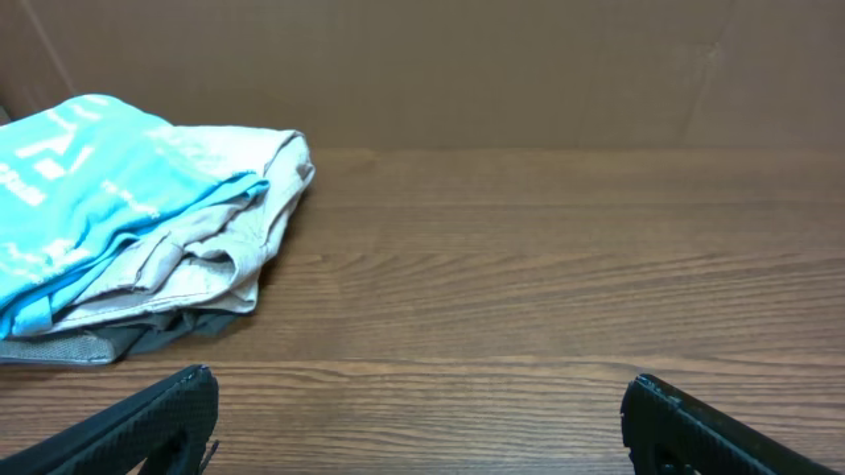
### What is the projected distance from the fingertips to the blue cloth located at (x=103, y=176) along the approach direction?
24.4 cm.

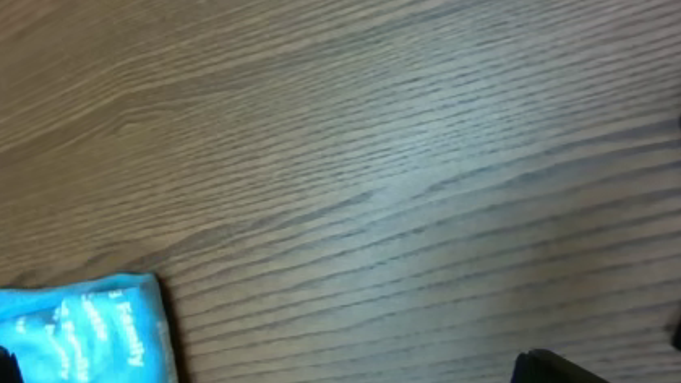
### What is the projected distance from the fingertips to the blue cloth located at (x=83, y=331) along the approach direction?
19.2 cm.

